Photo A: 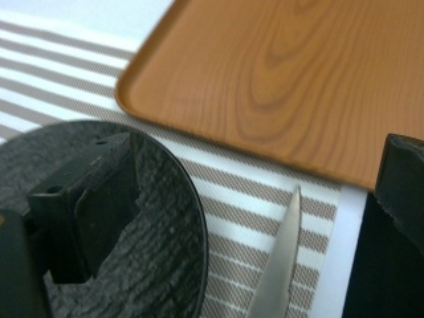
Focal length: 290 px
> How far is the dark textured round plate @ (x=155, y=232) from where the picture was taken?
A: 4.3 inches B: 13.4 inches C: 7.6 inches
C: 7.6 inches
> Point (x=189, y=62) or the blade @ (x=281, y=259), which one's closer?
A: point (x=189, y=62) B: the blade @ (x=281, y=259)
B: the blade @ (x=281, y=259)
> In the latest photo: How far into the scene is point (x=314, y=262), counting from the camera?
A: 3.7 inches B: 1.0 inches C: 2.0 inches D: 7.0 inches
D: 7.0 inches
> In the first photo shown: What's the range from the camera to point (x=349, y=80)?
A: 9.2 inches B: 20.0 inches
A: 9.2 inches
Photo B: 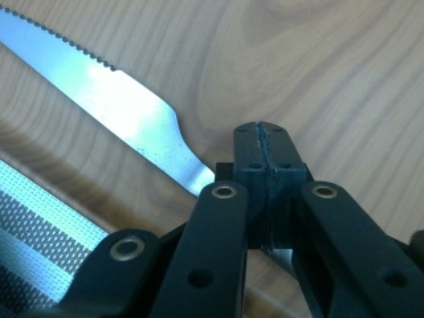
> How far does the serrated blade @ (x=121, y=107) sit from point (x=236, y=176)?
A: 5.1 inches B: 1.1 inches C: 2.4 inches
C: 2.4 inches
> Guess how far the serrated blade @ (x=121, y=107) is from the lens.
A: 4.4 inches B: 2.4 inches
A: 4.4 inches
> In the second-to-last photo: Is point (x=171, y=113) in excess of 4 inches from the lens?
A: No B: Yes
B: Yes
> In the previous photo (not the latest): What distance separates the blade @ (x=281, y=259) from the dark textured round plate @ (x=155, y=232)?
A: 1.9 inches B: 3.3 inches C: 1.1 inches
B: 3.3 inches
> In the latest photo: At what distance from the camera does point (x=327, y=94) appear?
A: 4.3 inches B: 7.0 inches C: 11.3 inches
A: 4.3 inches
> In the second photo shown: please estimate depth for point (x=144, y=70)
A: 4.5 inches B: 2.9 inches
A: 4.5 inches
